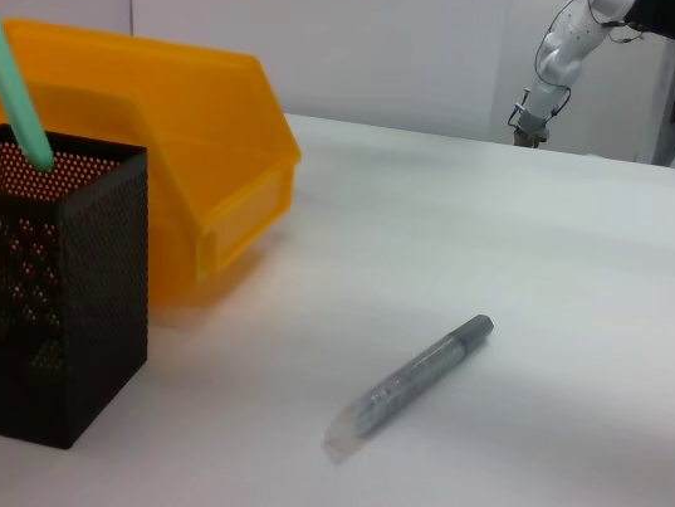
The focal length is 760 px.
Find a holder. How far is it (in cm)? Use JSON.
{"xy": [45, 293], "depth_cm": 28.7}
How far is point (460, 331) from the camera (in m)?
0.401
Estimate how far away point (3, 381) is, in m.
0.306
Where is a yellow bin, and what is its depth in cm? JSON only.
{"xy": [181, 142], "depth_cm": 50.9}
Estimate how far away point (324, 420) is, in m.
0.345
